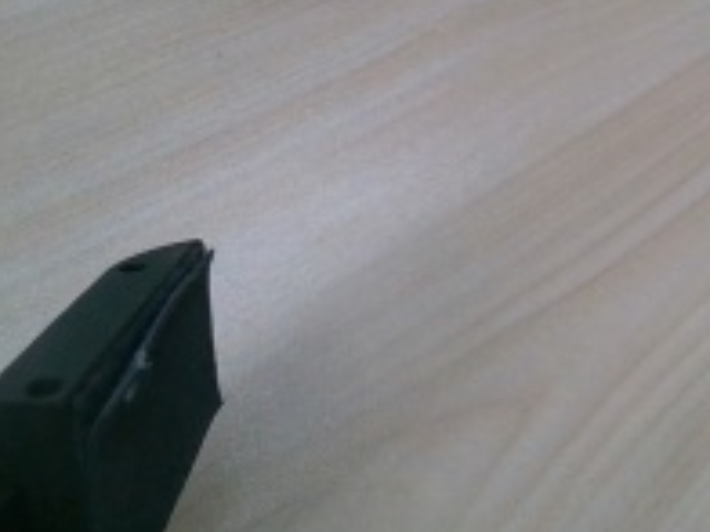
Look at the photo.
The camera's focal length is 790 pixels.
How far back from the lens is point (595, 461) in cm? Leave out the unit.
Answer: 15
How much distance separates the camera from point (172, 428) in cm? Leave out the unit.
Answer: 9
Which is further into the scene, point (48, 95) or point (48, 370)?
Answer: point (48, 95)
What distance is point (422, 153) from the camera at in cm? Leave out the unit.
Answer: 16
